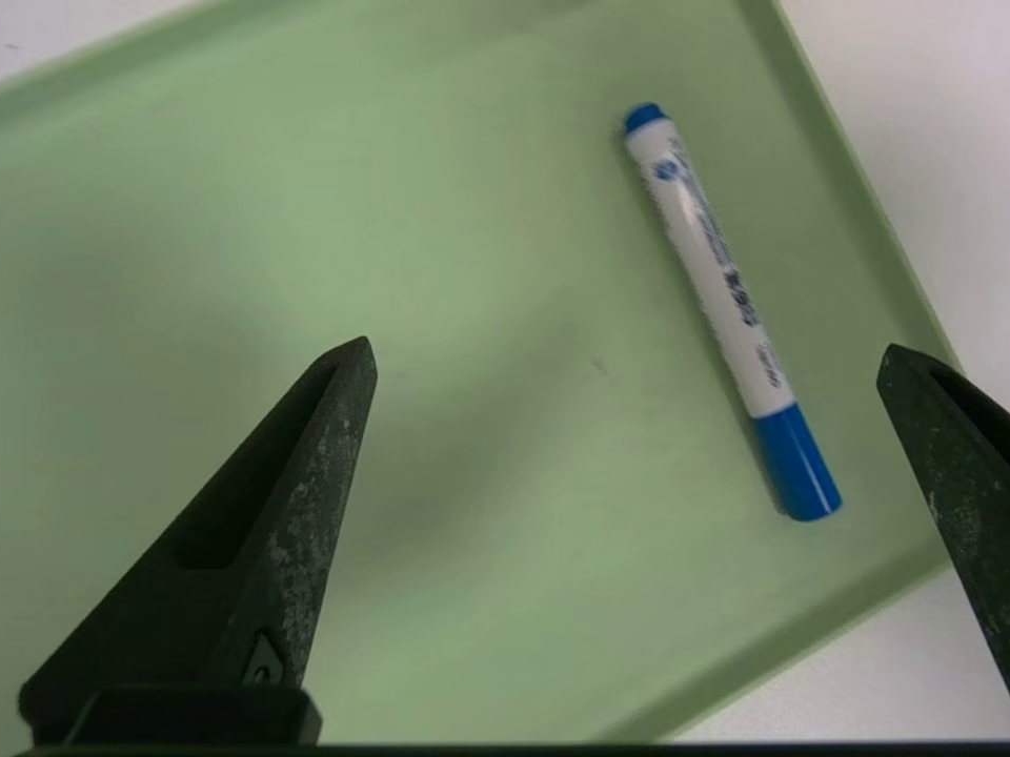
Measured in 3D, the distance from the blue cap at (796, 463) to the green tray at (163, 231) is 0.214 meters.
The width of the blue cap is 0.017 meters.
Seen from the camera, the green tray lies at a depth of 0.210 meters.
Based on the photo, the length of the blue cap is estimated at 0.038 meters.
